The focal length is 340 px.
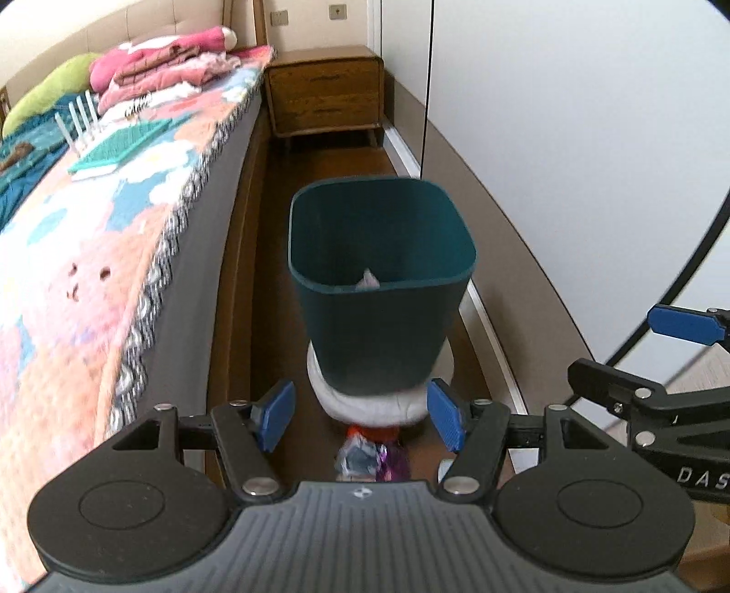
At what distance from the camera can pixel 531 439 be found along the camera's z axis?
0.08 m

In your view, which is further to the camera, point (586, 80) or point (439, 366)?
point (439, 366)

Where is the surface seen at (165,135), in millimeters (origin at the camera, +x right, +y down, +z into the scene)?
(-416, -353, 566)

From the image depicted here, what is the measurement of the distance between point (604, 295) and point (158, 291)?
1.759ft

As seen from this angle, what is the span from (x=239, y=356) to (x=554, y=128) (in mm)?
609

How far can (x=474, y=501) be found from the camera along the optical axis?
54 mm

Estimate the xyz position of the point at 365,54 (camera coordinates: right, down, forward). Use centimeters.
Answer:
(1.0, -99.5, 109.8)

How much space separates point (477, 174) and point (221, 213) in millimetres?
531

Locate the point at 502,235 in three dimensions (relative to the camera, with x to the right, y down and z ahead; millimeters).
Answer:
(270, -131, 612)

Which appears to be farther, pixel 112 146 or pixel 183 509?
pixel 112 146

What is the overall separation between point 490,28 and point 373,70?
0.81m

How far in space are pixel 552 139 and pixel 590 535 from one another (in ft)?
1.70

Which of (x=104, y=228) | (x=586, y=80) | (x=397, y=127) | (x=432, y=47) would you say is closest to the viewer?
(x=586, y=80)

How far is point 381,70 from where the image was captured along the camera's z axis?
3.667 feet

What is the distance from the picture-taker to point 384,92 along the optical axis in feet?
3.91

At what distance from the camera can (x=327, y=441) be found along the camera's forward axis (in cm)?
65.8

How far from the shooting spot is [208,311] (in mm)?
483

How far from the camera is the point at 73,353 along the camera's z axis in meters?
0.24

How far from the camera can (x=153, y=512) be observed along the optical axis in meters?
0.04

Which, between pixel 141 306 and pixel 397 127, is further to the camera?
pixel 397 127

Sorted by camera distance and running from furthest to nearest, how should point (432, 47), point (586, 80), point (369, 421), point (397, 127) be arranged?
point (397, 127) → point (432, 47) → point (369, 421) → point (586, 80)

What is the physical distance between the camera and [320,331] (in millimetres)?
398

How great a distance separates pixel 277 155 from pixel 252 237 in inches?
30.97
